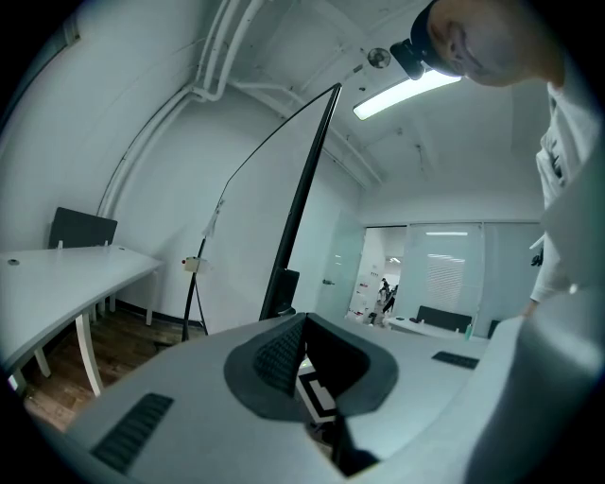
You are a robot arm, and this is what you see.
Would point (x=417, y=257) be farther from the viewpoint than point (x=183, y=285)?
[A] Yes
[B] No
-> [A] Yes
How far does the camera sit from point (x=371, y=239)?
[A] 585 centimetres
[B] 315 centimetres
[C] 92 centimetres
[D] 170 centimetres
-> [B] 315 centimetres
Estimate, in the real 3D scene, the distance from point (x=348, y=228) to point (x=184, y=182).
[A] 279 centimetres
[B] 137 centimetres
-> [A] 279 centimetres
Where along the depth axis is point (x=184, y=182), counting from the camera?
[A] 82 centimetres
[B] 138 centimetres
-> [B] 138 centimetres
Which of these is closer to the viewer: point (x=303, y=257) or point (x=181, y=214)?
[A] point (x=303, y=257)
[B] point (x=181, y=214)
-> [B] point (x=181, y=214)
If I'm looking through this camera, how far away is point (x=348, y=228)?
[A] 280 centimetres
[B] 569 centimetres
-> [A] 280 centimetres
What distance is there between point (x=371, y=239) and point (x=181, y=214)?
[A] 356 centimetres
[B] 758 centimetres
-> [A] 356 centimetres
